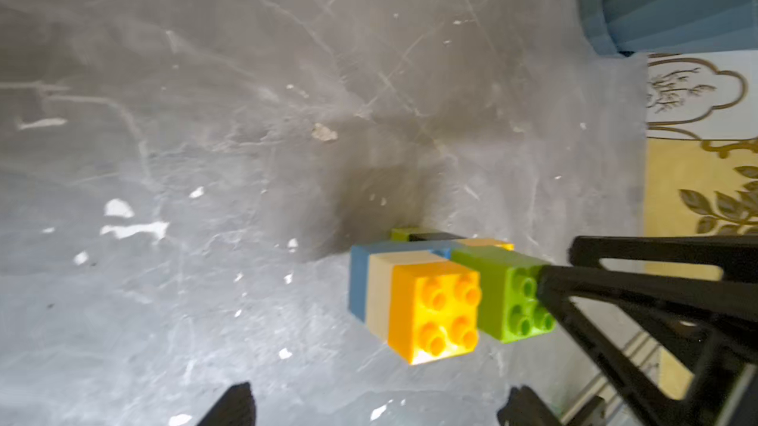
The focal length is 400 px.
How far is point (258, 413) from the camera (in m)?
0.207
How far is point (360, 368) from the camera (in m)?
0.247
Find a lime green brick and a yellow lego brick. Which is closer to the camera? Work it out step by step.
Lime green brick: pixel (510, 314), depth ≈ 18.4 cm
Yellow lego brick: pixel (435, 291), depth ≈ 16.1 cm
Comparison: 16.1 < 18.4
Closer to the camera: yellow lego brick
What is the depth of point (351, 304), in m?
0.210
